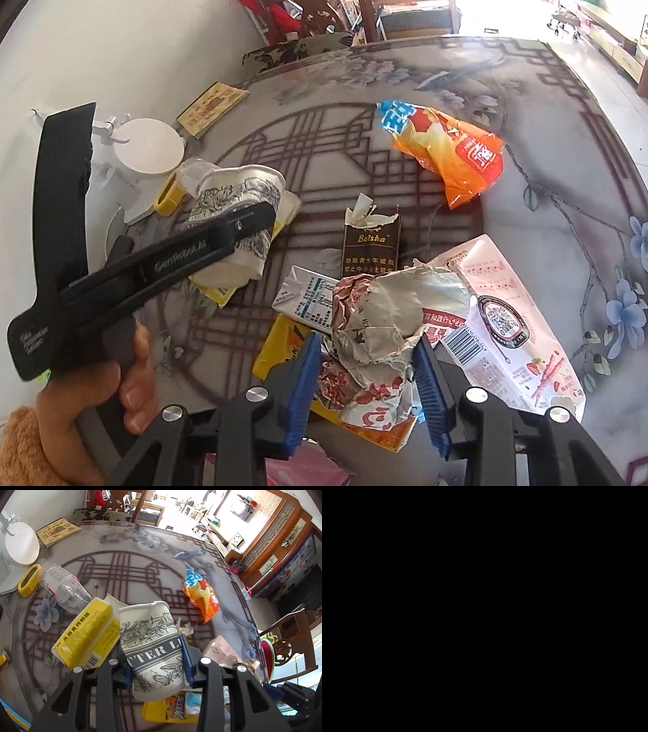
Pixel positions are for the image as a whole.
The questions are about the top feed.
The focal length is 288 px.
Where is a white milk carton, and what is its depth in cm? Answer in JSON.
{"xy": [307, 302], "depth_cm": 20.2}
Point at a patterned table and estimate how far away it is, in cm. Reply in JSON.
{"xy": [574, 165], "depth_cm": 24.5}
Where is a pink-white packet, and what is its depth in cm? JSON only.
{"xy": [509, 329], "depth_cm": 15.7}
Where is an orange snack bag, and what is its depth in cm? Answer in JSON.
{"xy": [443, 153], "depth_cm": 23.7}
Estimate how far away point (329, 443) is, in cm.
20.7
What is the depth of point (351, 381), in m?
0.116
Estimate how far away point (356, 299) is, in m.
0.125
